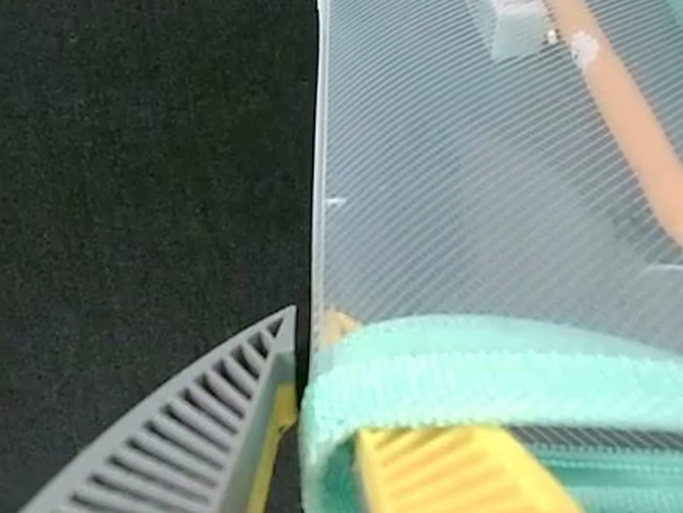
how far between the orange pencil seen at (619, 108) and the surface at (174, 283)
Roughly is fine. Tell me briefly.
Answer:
Estimated: 169 mm.
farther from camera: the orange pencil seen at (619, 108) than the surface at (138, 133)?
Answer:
Nope.
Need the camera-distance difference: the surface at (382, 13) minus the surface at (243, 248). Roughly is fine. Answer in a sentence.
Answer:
That's about -59 mm.
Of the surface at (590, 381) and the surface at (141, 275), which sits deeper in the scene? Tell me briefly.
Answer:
the surface at (141, 275)
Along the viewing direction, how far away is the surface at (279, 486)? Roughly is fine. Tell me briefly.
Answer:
Around 273 mm.
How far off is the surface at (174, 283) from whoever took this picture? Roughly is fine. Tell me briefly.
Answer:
About 272 mm.
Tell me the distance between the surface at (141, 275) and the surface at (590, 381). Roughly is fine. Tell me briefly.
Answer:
roughly 205 mm
